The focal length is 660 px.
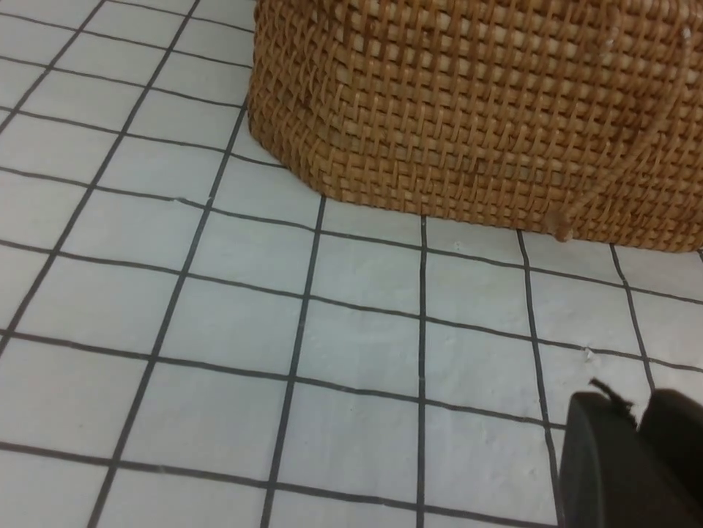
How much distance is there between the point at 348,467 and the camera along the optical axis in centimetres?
21.7

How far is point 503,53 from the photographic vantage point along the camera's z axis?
252mm

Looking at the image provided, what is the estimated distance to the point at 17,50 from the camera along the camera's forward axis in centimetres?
34.1

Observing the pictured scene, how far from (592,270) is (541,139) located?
2.80 inches

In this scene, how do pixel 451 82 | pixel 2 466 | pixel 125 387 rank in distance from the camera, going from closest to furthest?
pixel 2 466
pixel 125 387
pixel 451 82

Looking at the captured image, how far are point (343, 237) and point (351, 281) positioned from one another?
26 mm

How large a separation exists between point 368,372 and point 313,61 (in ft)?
0.41

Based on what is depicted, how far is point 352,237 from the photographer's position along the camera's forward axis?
293mm

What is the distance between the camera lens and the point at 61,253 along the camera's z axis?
257mm

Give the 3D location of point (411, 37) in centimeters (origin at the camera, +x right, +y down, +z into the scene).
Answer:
(2.3, -8.5, 24.9)

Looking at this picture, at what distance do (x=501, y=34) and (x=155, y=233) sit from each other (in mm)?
157

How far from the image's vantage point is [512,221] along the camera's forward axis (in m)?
0.31

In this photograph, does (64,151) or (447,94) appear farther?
(64,151)

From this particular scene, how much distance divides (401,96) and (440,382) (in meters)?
0.11

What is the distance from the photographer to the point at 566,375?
261 mm

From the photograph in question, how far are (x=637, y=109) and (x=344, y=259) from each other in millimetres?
134

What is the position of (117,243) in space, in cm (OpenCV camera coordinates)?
(-9.3, -0.8, 26.6)

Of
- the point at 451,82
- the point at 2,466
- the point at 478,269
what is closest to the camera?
the point at 2,466

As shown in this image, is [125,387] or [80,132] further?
[80,132]

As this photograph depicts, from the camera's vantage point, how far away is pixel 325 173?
11.68 inches

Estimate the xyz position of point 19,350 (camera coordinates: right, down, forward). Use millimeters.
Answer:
(-111, 29, 225)

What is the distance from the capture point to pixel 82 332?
23.4cm

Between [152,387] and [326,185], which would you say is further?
[326,185]
